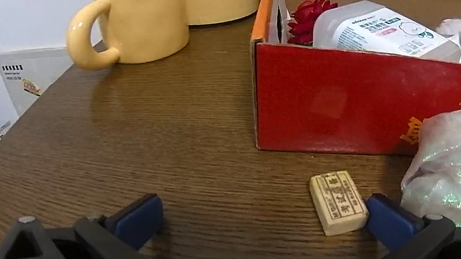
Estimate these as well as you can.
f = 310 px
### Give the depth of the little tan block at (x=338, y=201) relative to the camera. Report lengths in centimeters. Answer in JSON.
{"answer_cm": 14.6}

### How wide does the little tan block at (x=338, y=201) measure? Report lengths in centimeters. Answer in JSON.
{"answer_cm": 2.4}

